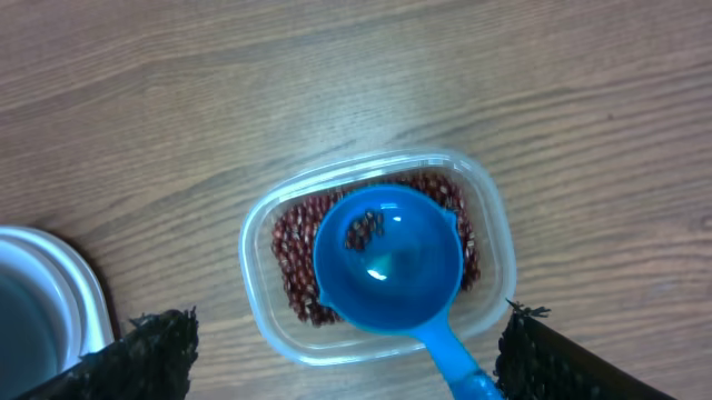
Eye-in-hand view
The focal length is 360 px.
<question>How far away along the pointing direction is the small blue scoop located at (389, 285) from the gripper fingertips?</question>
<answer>132 mm ahead.</answer>
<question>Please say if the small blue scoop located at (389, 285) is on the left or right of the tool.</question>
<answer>right</answer>
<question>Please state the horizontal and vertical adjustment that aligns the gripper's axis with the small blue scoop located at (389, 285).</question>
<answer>Move the gripper 25 mm right and 89 mm down.</answer>
